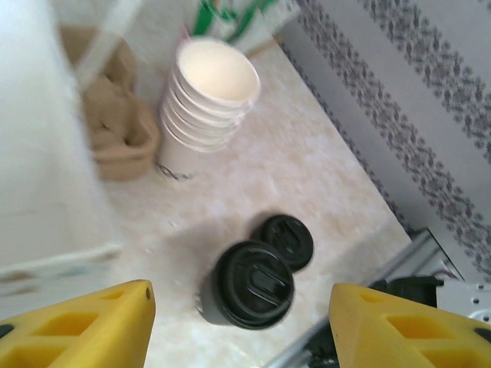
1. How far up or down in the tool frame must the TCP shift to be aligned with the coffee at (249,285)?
down by 13.5 cm
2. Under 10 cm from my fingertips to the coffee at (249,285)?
no
